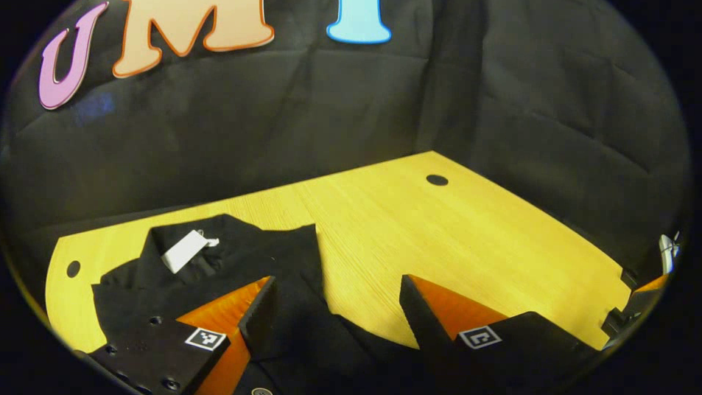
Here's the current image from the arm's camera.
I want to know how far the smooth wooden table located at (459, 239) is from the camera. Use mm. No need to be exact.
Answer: Approximately 353 mm
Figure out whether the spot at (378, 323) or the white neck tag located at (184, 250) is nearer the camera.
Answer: The spot at (378, 323)
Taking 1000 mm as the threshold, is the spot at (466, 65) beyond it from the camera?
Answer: No
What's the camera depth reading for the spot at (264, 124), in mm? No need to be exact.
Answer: Approximately 438 mm
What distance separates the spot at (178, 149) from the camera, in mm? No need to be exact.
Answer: Approximately 377 mm
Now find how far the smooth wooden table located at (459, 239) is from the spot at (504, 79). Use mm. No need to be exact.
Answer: Approximately 481 mm
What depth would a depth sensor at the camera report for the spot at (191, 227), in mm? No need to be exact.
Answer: Approximately 311 mm
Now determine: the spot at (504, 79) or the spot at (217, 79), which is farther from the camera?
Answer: The spot at (504, 79)
